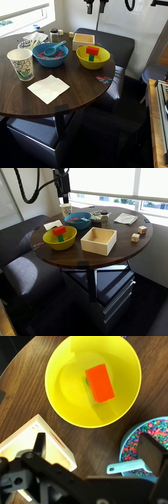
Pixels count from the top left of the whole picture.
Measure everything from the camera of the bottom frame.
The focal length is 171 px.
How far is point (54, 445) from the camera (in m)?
0.345
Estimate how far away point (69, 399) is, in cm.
37.4
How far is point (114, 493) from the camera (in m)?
0.084
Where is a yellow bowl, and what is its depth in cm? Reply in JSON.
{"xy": [69, 413], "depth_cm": 34.5}
